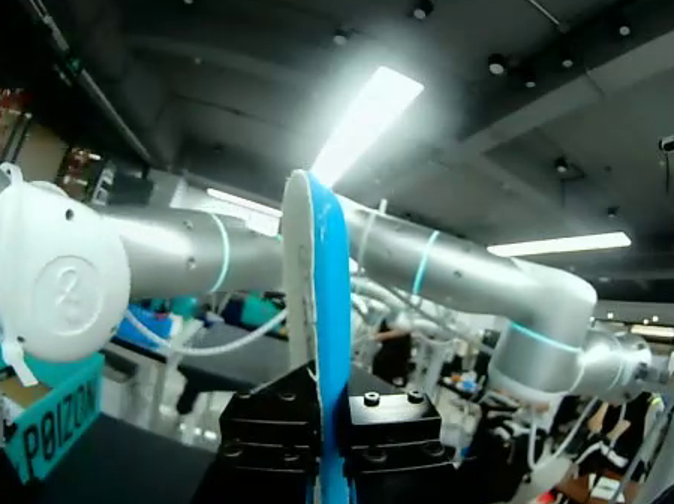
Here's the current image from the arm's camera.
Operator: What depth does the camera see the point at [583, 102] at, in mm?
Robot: approximately 1298 mm
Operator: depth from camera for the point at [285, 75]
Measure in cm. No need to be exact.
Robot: approximately 243 cm
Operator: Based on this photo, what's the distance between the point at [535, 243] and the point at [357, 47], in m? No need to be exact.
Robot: approximately 2.98 m
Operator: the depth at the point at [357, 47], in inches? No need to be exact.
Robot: approximately 78 in
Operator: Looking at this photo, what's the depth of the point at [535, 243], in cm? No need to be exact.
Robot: approximately 332 cm
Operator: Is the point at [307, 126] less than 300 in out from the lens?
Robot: yes
